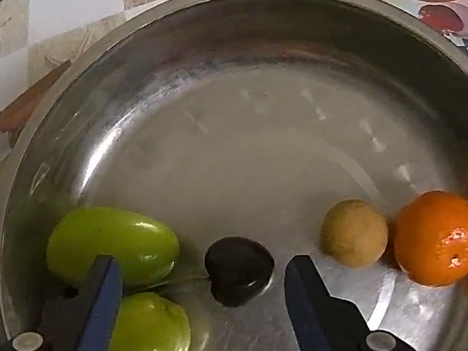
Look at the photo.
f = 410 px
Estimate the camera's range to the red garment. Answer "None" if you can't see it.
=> None
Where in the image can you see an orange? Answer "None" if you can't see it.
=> (438, 237)
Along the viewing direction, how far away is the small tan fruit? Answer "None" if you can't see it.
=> 13.8 centimetres
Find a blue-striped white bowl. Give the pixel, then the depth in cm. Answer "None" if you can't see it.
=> None
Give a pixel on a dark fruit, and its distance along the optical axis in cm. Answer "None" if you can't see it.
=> (238, 270), 14.5 centimetres
